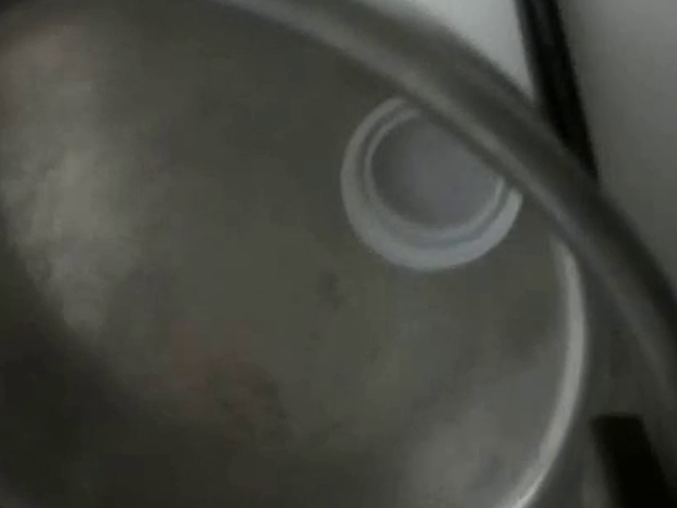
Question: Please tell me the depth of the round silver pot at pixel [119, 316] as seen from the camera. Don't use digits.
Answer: nineteen centimetres

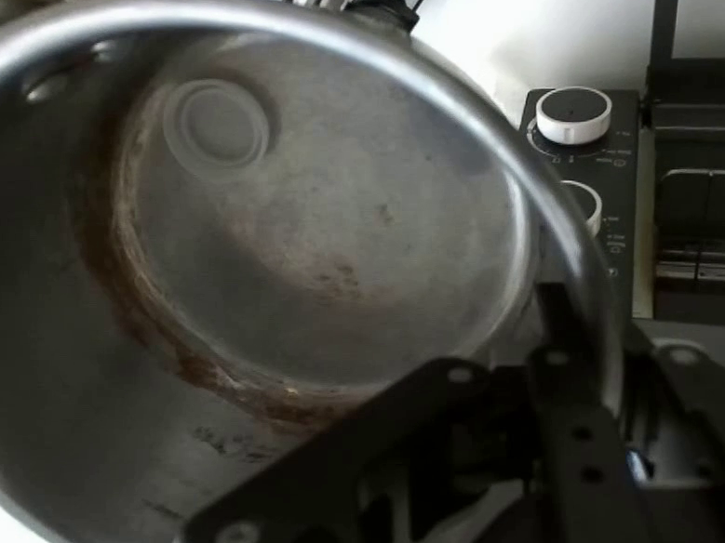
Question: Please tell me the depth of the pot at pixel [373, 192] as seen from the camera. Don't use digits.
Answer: eighteen centimetres

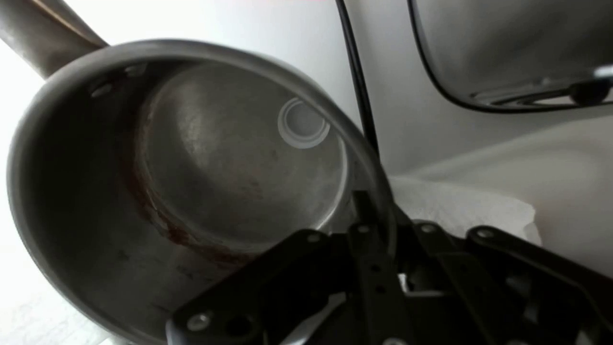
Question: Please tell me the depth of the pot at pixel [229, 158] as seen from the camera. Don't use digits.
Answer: nineteen centimetres

